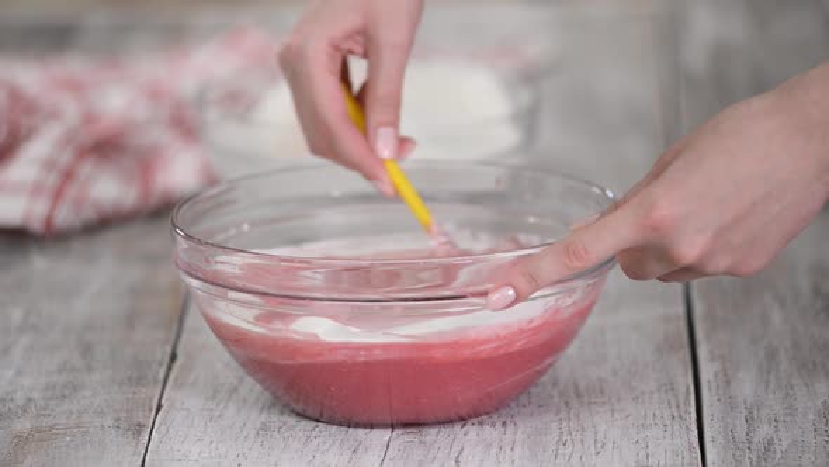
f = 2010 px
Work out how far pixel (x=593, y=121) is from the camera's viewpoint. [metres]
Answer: about 1.573 metres
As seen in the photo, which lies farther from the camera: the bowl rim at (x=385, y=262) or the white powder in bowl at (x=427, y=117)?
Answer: the white powder in bowl
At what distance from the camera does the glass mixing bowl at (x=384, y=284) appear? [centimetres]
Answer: about 95.0 centimetres
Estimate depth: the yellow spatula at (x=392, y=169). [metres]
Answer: about 1.064 metres
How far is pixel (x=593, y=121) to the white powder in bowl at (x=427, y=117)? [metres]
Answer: about 0.274 metres
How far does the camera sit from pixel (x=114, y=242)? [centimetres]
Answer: about 132.8 centimetres
